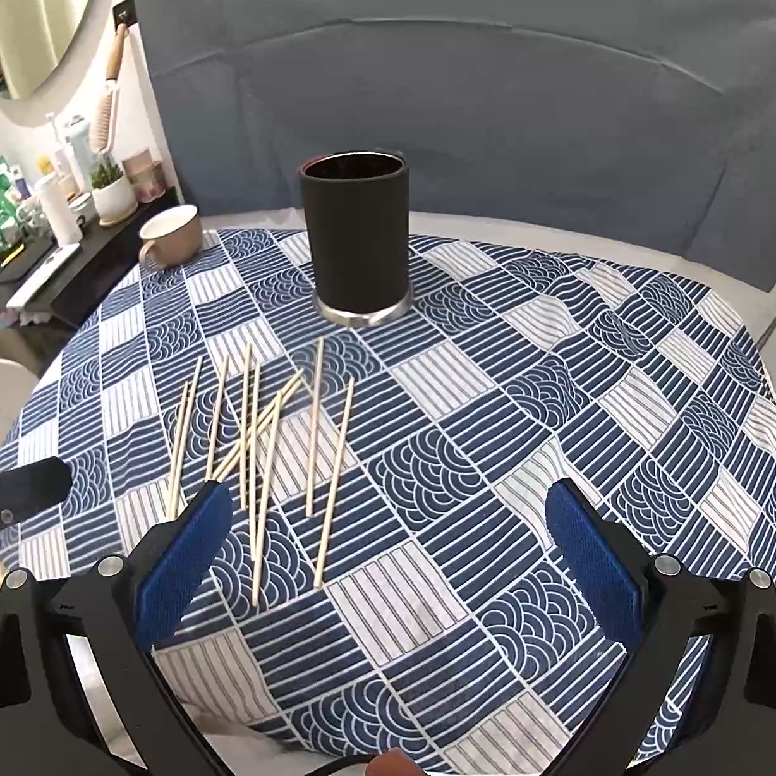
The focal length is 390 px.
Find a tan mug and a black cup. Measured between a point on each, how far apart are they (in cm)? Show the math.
Tan mug: pixel (172, 235), depth ≈ 48.5 cm
Black cup: pixel (354, 195), depth ≈ 31.2 cm
Gap across the image ≈ 29.0 cm
Depth gap = 48.5 - 31.2 = 17.3 cm
Straight-line distance = √(gap across the image² + depth gap²) = √(29.0² + 17.3²) = 33.8 cm
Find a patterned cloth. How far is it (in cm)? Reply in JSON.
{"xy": [449, 640], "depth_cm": 21.7}
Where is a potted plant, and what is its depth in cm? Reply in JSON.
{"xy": [112, 189], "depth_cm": 49.9}
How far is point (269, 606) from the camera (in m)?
0.23
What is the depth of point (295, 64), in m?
0.42
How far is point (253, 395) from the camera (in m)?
0.35
